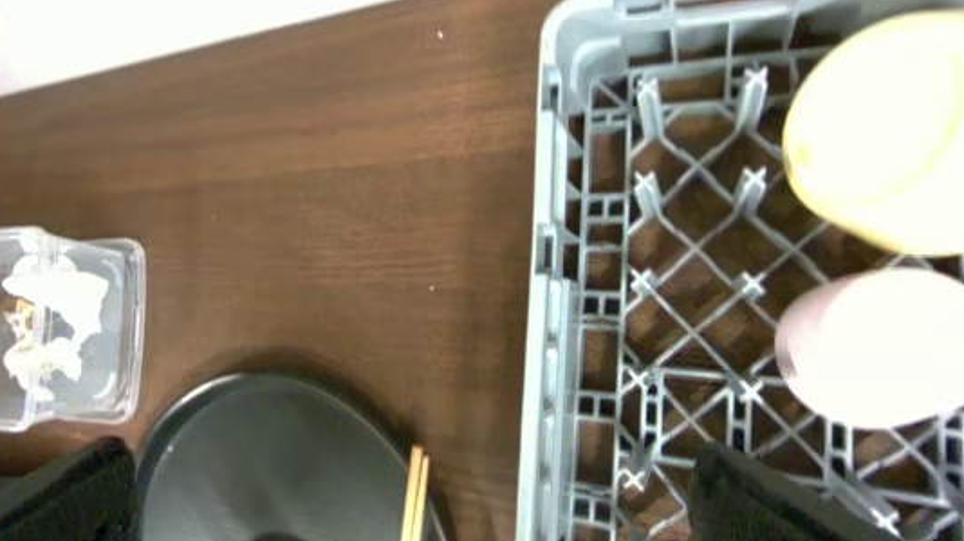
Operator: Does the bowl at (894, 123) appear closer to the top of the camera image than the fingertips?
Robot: yes
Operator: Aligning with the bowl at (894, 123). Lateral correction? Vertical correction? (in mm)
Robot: right 227 and up 15
